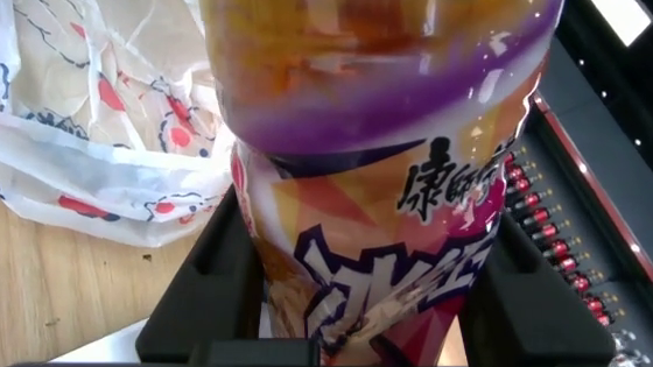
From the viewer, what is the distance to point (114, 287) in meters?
0.192

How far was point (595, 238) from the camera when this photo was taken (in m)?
1.897

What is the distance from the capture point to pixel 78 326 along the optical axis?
167 mm

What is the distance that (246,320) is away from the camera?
7.6 centimetres

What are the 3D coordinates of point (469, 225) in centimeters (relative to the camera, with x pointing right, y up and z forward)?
(2.7, -0.8, 7.2)

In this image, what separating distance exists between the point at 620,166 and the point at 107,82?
8.582 ft

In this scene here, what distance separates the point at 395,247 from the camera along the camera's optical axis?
0.230ft

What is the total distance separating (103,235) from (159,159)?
0.182 feet

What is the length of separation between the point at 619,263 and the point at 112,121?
2345mm

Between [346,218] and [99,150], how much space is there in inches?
7.58

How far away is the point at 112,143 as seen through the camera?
231 mm

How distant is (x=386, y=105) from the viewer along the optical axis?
0.055 meters

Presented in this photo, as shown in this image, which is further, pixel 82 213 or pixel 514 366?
pixel 82 213

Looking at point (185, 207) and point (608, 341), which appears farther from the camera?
point (185, 207)

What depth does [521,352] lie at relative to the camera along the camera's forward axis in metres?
0.064

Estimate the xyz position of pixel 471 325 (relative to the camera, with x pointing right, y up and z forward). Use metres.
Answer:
(0.032, -0.032, 0.085)

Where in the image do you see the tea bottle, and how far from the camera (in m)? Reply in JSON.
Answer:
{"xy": [384, 140], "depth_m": 0.059}

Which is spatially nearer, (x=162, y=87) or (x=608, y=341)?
(x=608, y=341)
